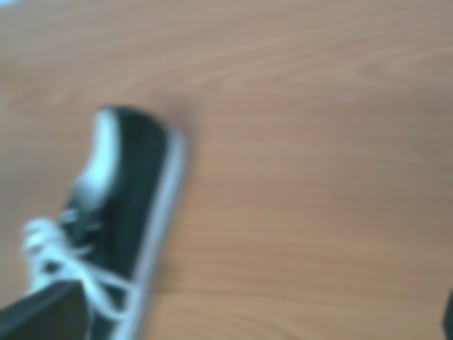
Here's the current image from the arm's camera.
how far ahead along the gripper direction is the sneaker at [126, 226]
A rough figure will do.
about 0.17 m
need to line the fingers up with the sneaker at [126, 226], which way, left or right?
left
